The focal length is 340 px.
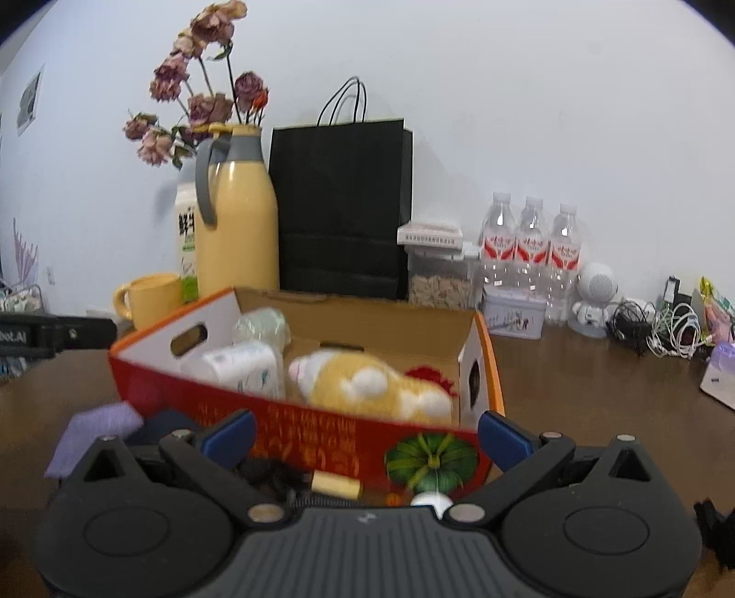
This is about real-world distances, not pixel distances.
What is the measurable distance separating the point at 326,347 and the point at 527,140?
51.1 centimetres

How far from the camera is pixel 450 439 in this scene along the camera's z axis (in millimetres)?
187

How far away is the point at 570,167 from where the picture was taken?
497mm

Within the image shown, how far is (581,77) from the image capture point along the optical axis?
41.5 cm

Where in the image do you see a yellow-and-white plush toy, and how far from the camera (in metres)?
(372, 387), 0.209 metres

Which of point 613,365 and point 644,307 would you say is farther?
point 644,307

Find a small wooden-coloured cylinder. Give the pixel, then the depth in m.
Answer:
(336, 485), 0.202 m

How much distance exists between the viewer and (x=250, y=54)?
560 mm

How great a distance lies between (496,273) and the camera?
0.561m

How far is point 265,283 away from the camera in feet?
1.676

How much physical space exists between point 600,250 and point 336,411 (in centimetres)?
61.0

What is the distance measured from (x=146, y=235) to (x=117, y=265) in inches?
8.01

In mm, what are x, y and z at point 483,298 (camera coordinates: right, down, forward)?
(185, -54, 525)

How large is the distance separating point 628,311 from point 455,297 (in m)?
0.341

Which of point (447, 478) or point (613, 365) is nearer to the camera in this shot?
point (447, 478)

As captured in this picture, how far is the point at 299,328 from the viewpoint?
0.443 metres

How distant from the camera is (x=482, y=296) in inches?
21.97

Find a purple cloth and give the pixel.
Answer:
(94, 435)

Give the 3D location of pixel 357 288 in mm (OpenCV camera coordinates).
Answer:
(-18, -73, 570)

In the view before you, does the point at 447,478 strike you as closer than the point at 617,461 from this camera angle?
No
